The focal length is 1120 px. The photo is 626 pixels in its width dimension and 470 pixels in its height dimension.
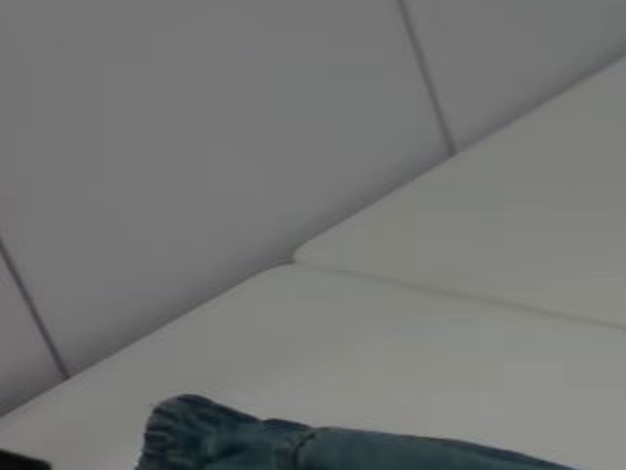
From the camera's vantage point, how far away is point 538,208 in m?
0.772

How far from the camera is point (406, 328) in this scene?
2.194 ft

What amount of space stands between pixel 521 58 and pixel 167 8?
32.7cm

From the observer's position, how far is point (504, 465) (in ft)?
1.475

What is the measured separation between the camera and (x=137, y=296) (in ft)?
2.744

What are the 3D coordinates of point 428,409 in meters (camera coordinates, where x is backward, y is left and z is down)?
(-0.565, -0.058, 0.088)

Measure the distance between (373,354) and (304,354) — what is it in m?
0.056

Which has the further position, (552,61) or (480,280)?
(552,61)

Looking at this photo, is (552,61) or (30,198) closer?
(30,198)

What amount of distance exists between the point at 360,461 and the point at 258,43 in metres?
0.438

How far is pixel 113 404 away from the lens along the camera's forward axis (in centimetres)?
73.4

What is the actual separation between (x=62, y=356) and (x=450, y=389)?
347 mm

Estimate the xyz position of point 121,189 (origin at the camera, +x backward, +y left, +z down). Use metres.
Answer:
(-0.813, 0.139, -0.033)

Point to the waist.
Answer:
(176, 457)

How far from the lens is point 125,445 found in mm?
666

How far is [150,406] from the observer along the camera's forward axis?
2.315ft

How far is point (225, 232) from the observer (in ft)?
2.830
